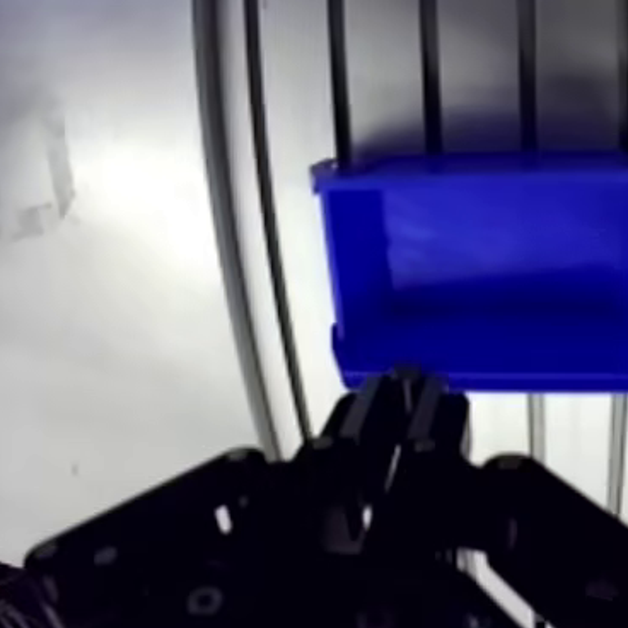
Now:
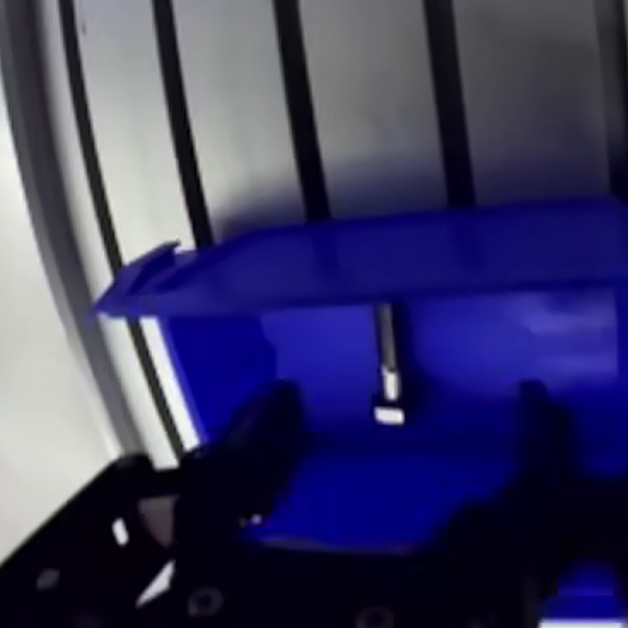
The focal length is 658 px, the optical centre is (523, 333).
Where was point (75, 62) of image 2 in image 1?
[251, 30]
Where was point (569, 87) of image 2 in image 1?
[599, 85]
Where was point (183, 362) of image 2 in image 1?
[336, 237]
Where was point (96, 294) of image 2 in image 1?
[240, 200]
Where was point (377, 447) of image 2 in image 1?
[454, 310]
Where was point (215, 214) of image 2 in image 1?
[358, 145]
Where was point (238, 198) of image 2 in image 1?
[377, 136]
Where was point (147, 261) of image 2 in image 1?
[329, 164]
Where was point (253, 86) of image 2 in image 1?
[399, 64]
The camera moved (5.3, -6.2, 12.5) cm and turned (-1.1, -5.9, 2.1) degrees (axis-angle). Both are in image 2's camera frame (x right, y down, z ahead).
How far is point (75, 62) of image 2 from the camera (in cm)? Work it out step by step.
Same point in image 1: (251, 30)
Lens distortion: too large to triangulate
Estimated depth ≈ 19.7 cm
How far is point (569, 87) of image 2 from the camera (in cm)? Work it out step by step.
Same point in image 1: (599, 85)
Lens distortion: too large to triangulate
Estimated depth ≈ 18.2 cm
